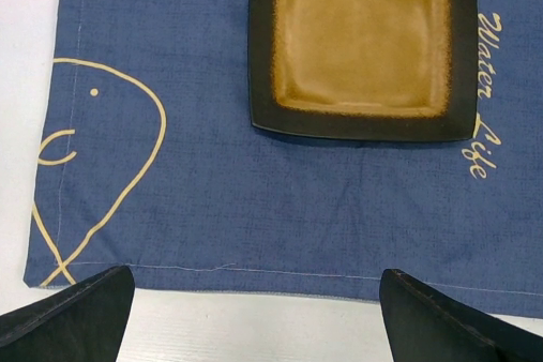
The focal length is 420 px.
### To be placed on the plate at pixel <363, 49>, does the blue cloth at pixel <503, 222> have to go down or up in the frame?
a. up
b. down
a

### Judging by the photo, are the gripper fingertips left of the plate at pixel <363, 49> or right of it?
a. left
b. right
a

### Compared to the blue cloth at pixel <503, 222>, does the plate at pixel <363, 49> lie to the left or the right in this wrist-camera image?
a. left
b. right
a

